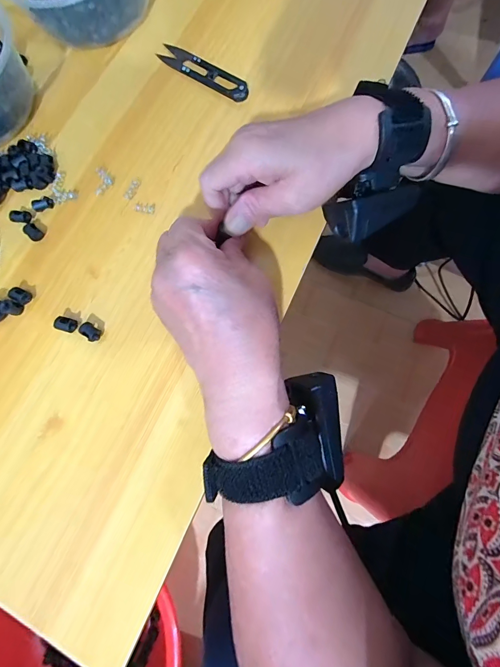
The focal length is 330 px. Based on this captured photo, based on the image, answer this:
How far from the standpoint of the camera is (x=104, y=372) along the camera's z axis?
0.783ft

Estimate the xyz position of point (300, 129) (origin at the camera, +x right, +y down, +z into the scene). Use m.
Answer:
(0.030, -0.119, 0.171)

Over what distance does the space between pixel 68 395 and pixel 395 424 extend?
0.62m

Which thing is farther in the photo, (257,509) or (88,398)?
(88,398)

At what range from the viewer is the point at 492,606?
0.14m

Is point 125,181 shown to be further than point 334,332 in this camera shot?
No

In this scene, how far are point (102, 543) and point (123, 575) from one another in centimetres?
2.1

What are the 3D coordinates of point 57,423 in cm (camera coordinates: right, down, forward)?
(-12.7, 5.6, 23.6)

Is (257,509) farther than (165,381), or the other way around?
(165,381)

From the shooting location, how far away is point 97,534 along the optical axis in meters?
0.22

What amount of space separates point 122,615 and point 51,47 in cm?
44.6

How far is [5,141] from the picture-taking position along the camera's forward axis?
0.860 ft

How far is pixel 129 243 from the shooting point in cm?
24.7

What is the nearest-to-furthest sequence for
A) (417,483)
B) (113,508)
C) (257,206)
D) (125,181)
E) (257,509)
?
(257,509) < (257,206) < (113,508) < (125,181) < (417,483)

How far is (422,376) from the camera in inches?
26.79

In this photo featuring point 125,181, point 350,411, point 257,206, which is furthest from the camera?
point 350,411

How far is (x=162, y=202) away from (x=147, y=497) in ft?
0.67

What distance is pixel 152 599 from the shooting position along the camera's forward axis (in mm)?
213

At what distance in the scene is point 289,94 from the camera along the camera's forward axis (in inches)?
9.73

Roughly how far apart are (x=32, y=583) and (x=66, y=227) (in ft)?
0.76

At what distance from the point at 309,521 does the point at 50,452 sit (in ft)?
0.56

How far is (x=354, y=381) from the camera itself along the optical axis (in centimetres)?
70.8

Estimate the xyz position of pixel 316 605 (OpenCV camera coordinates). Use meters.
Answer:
(0.031, 0.121, 0.172)
